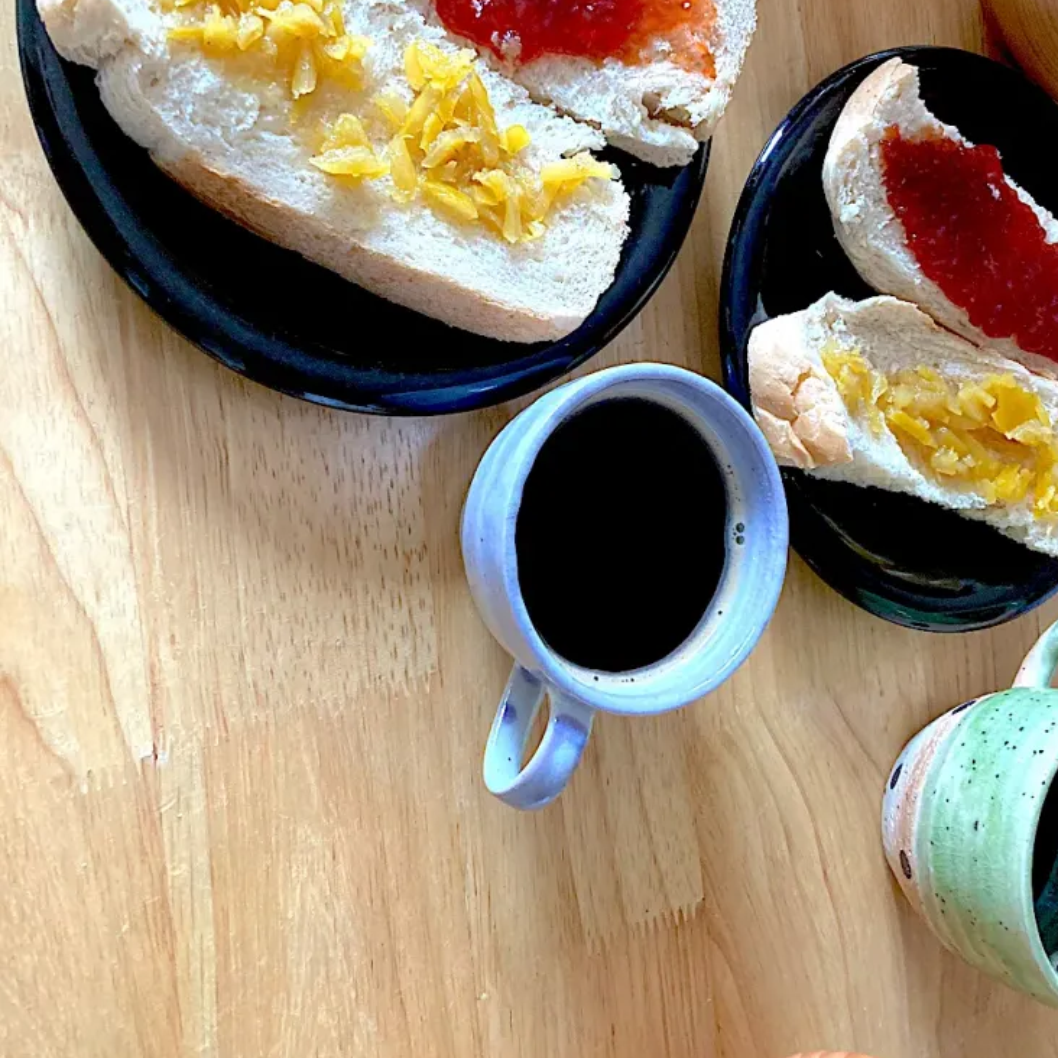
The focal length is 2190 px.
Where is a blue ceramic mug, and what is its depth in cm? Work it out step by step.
Location: (672, 669)
Edge pixels: (506, 798), (713, 383)
Size in the image = √((713 - 506)² + (798 - 383)²) = 464 px
Real size ≈ 14.9 cm
Depth = focal length × real size / size in the image = 2190 × 14.9 / 464 = 70.3 cm
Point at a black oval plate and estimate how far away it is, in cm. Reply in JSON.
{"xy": [200, 242], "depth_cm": 69.8}
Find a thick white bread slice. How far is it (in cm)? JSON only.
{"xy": [265, 135], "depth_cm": 69.0}
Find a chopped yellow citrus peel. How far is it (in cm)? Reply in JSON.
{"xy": [415, 119], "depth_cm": 71.1}
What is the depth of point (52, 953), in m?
0.674
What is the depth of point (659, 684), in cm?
70.2
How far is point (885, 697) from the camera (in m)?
0.818
